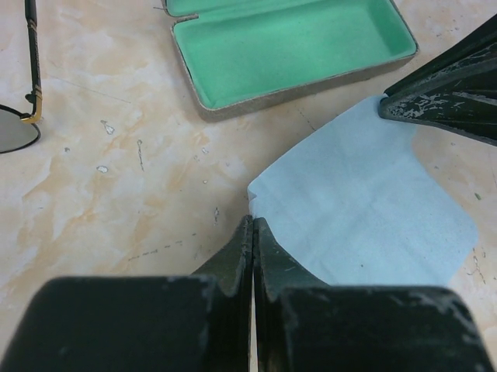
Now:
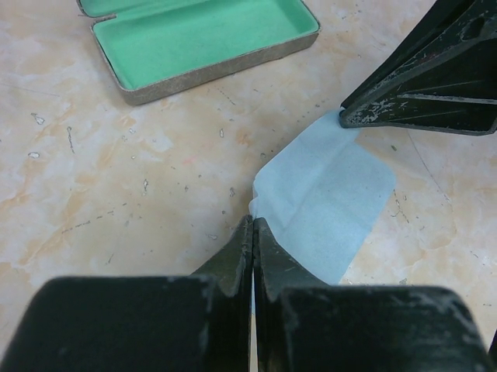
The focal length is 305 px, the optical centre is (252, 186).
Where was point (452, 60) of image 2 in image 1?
out of view
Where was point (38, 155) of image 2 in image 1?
[106, 169]
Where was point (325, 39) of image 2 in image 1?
[416, 60]
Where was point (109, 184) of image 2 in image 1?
[178, 210]
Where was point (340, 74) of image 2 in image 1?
hidden
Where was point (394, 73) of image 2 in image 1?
moved
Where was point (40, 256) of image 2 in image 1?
hidden
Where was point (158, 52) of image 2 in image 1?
[238, 60]
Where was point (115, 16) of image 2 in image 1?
[197, 17]
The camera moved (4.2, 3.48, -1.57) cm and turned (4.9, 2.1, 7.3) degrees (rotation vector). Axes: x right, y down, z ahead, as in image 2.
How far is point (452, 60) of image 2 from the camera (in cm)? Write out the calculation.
Same point in image 1: out of view, so can't triangulate
Estimated depth ≈ 14.5 cm
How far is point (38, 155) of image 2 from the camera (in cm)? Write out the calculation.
Same point in image 1: (106, 169)
Lens distortion: small
With the camera's turn undone = (106, 169) rotated by (-4.9, -2.1, -7.3) degrees = (92, 215)
Disparity in y = 215 − 155 = 60 px
Pixels from centre = 215 − 186 = 29 px
Depth = (focal length × move down − pixels from centre × move ahead) ÷ disparity = (305 × 3.48 − 29 × (-1.57)) ÷ 60 = (1061.4 − (-45.53)) ÷ 60 = 1106.93 ÷ 60 = 18.4 cm
